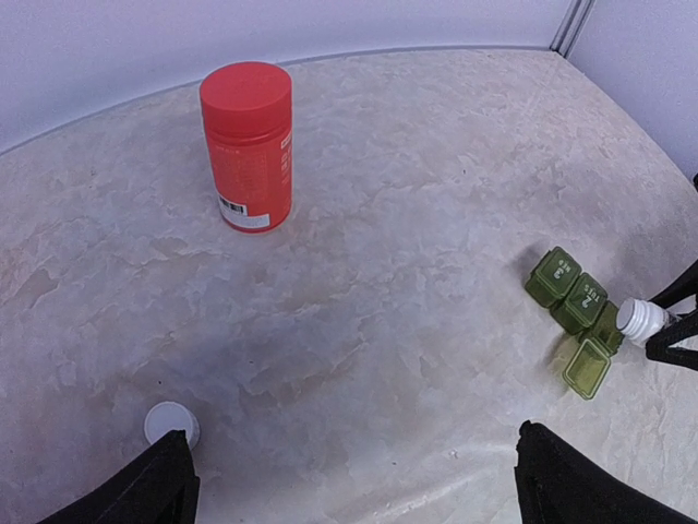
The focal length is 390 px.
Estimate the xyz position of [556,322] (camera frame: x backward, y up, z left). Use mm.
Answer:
(-257, -45, -154)

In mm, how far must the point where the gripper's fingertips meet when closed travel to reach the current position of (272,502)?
121

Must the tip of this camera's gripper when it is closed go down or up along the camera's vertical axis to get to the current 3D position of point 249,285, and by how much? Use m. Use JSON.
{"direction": "up", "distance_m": 0.036}

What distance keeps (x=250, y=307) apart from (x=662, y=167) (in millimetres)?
565

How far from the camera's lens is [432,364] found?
0.231 metres

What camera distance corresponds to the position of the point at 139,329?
0.218m

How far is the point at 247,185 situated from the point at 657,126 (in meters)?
0.685

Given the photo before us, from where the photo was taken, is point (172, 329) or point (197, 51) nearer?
point (172, 329)

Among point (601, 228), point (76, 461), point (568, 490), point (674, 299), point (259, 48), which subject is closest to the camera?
point (568, 490)

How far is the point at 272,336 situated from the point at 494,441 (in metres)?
0.152

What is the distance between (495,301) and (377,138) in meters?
0.179

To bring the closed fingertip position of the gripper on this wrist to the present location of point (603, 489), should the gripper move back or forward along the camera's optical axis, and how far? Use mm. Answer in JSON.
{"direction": "back", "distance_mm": 38}

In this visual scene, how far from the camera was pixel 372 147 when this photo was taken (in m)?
0.329

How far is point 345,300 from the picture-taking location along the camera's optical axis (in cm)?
24.7

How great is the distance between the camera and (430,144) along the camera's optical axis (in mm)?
344

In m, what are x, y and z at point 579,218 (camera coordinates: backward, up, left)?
(-0.321, 0.041, -0.218)

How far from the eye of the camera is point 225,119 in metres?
0.182

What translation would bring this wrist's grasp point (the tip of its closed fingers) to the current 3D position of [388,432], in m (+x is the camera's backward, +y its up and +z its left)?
(-0.111, -0.046, -0.021)

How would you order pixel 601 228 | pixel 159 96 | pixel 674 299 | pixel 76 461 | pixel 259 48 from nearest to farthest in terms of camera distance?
pixel 76 461, pixel 674 299, pixel 601 228, pixel 159 96, pixel 259 48

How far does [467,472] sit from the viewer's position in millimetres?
196

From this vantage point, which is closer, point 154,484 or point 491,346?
point 154,484

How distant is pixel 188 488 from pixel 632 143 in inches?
23.80

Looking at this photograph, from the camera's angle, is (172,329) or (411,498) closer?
(411,498)

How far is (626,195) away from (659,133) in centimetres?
30.6

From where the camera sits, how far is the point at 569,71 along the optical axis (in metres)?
0.515

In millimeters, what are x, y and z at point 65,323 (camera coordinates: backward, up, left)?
(-210, -41, 193)

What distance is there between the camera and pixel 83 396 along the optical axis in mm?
188
